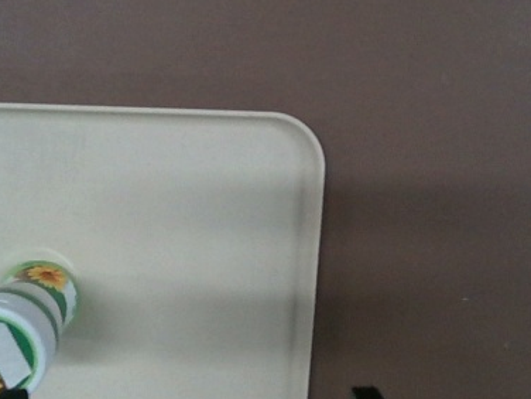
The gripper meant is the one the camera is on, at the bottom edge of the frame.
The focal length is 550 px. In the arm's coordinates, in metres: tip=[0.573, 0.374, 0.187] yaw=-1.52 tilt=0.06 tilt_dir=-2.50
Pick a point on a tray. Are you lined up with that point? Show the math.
Tray: pixel (192, 218)
Where the gripper would land: (203, 234)
Offset right in the picture: about -0.006 m
Offset up in the picture: about 0.010 m
Picture right, in the arm's axes = (cos(yaw), sin(yaw)) = (cos(-1.52), sin(-1.52)) = (0.051, -0.999)
Picture up, in the arm's axes = (-sin(yaw), cos(yaw)) = (0.999, 0.051)
Move = offset right * picture right + offset up * picture up = -0.006 * (0.051, -0.999) + 0.010 * (0.999, 0.051) = (0.010, 0.007) m
Target = tip + move = (0.573, 0.374) + (0.010, 0.007) = (0.583, 0.381) m
Distance to move = sqrt(0.010^2 + 0.007^2) = 0.012 m
Lined up (within 0.02 m)? 0.012 < 0.02, so yes
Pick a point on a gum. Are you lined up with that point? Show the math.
Gum: pixel (6, 334)
Where the gripper would land: (203, 234)
Offset right in the picture: about -0.097 m
Offset up in the picture: about -0.028 m
Picture right, in the arm's axes = (cos(yaw), sin(yaw)) = (cos(-1.52), sin(-1.52)) = (0.051, -0.999)
Picture up, in the arm's axes = (-sin(yaw), cos(yaw)) = (0.999, 0.051)
Move = offset right * picture right + offset up * picture up = -0.097 * (0.051, -0.999) + (-0.028) * (0.999, 0.051) = (-0.033, 0.095) m
Target = tip + move = (0.573, 0.374) + (-0.033, 0.095) = (0.540, 0.469) m
Distance to move = sqrt((-0.033)^2 + 0.095^2) = 0.101 m
Lined up (within 0.02 m)? 0.101 >= 0.02, so no
